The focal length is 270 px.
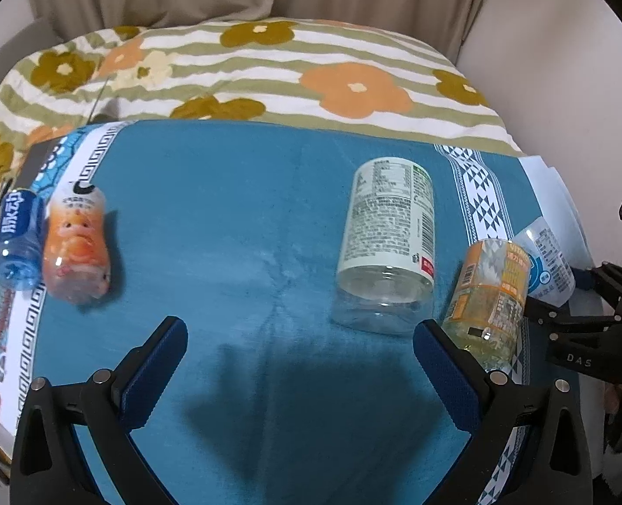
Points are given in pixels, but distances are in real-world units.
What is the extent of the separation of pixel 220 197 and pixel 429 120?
569 millimetres

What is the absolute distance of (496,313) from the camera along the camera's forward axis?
133 mm

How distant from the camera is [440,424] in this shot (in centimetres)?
15.3

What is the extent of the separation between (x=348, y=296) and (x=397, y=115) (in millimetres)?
550

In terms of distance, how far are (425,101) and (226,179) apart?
62.9 cm

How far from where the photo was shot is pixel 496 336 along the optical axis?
0.418ft

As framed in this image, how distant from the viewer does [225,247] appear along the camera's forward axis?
0.196 metres

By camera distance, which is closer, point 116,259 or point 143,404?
point 143,404

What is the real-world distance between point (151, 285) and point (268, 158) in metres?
0.150

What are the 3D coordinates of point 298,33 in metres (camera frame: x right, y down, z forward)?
(-0.035, -0.722, 0.671)

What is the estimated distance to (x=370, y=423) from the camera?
15.3 centimetres

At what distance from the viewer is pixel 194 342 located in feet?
0.543

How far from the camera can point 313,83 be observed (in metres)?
0.580

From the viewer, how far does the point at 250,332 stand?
6.81 inches

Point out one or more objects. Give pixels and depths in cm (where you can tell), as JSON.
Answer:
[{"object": "teal cloth", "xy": [238, 220], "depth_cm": 20.6}, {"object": "blue cup", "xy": [18, 242]}, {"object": "small orange cup", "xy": [77, 246], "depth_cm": 13.2}, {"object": "large cream-labelled clear cup", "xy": [391, 246]}, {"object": "floral striped quilt", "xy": [260, 76], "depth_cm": 57.9}]

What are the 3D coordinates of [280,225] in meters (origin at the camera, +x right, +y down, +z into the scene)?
(-0.024, -0.021, 0.207)

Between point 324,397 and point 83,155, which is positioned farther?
point 83,155
